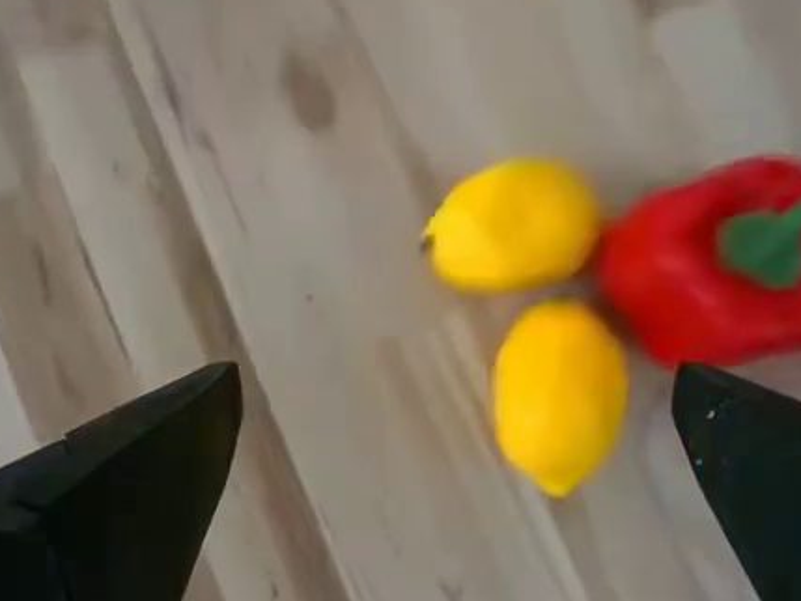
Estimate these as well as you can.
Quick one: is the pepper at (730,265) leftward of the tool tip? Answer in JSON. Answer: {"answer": false}
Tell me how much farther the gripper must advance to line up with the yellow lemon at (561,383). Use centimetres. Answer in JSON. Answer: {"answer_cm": 9.1}
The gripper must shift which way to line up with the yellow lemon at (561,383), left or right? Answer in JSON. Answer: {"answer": "right"}
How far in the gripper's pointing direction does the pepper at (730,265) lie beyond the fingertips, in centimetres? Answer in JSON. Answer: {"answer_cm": 8.5}
